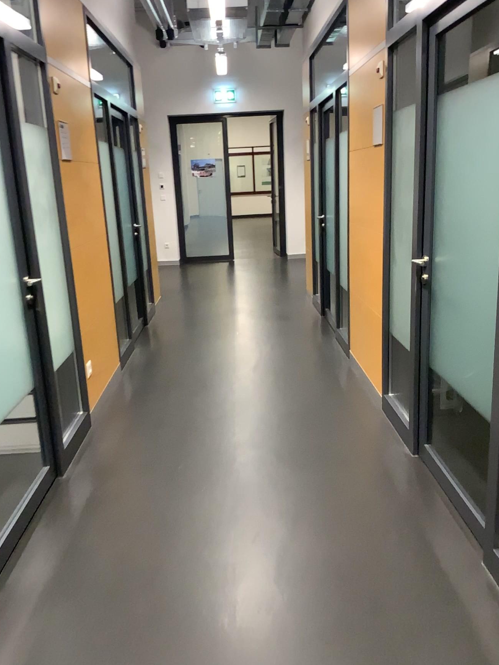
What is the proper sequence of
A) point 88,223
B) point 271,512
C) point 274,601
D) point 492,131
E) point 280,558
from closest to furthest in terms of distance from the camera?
point 492,131
point 274,601
point 280,558
point 271,512
point 88,223

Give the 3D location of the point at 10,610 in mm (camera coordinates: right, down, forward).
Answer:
(-828, 965, 2148)

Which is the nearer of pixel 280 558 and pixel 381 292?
pixel 280 558

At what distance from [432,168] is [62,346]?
2.14 m

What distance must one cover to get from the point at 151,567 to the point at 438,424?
5.20 feet

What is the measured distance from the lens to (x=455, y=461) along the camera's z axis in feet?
9.66

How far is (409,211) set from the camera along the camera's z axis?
3.00 m

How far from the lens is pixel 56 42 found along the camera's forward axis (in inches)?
145

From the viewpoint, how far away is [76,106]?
153 inches

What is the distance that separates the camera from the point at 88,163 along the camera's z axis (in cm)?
402

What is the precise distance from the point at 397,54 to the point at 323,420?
2042 millimetres

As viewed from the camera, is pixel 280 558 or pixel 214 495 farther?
pixel 214 495

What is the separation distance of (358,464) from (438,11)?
2032 millimetres

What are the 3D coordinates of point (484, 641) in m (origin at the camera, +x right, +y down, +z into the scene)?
(0.72, 0.95, 1.91)

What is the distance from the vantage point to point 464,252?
7.74ft

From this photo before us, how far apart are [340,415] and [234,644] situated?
6.32ft

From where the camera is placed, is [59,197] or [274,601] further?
[59,197]

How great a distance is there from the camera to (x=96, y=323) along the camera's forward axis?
4.03 meters

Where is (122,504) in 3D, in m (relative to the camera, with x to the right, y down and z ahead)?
(-0.58, 0.78, 2.81)

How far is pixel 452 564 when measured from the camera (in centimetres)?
226

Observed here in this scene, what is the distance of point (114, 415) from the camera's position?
12.8 ft

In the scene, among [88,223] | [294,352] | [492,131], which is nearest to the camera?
[492,131]

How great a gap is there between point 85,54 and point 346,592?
3708mm
